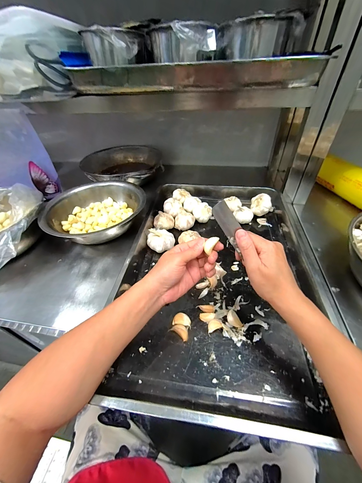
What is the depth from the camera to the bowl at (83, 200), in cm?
57.6
